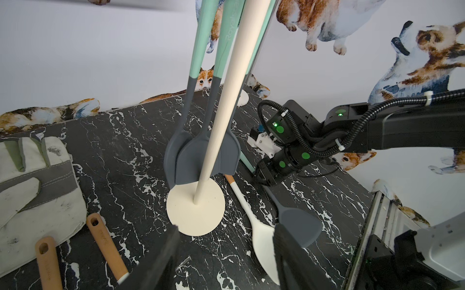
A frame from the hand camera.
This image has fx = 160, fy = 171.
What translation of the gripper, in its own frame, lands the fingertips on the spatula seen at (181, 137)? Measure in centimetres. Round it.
8 centimeters left, 3 centimeters down and 19 centimeters forward.
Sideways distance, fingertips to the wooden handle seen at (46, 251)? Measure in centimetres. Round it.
30 centimeters left.
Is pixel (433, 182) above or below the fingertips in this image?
Above.
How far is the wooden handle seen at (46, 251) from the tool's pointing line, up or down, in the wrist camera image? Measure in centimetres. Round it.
18 centimeters down.
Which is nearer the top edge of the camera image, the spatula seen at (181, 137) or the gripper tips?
The spatula seen at (181, 137).
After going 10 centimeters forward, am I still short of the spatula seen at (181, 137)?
Yep.
